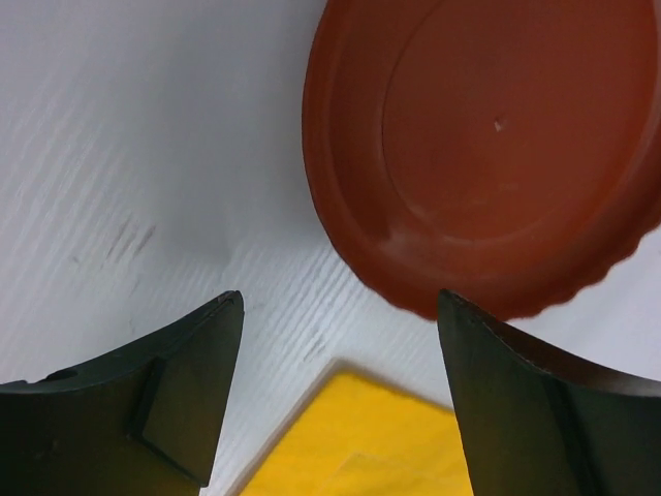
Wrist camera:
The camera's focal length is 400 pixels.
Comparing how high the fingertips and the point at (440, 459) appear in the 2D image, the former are higher.
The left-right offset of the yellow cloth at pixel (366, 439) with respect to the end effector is 1.5 centimeters to the right.
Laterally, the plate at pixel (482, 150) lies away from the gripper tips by 5.9 centimeters to the right.
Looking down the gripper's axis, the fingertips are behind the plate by 5.8 centimeters.
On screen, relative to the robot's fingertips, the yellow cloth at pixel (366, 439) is lower.
